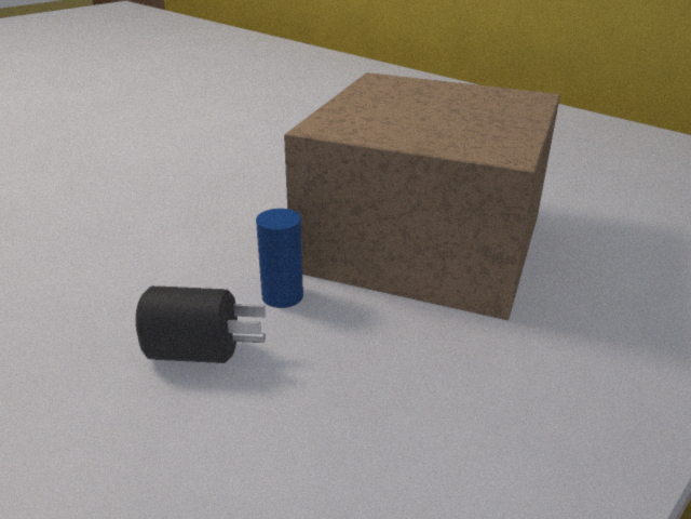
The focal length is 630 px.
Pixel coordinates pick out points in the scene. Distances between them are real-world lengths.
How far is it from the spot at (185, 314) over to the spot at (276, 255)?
2.4 inches.
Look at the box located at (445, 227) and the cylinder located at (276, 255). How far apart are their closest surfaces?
0.5 inches.
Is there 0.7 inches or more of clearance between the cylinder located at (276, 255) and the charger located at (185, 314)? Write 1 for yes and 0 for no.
1
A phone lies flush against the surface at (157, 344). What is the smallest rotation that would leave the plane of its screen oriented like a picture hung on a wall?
0°.
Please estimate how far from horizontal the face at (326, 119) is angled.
0°.
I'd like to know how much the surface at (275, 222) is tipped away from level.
0°.
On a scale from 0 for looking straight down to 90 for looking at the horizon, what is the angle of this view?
58°.
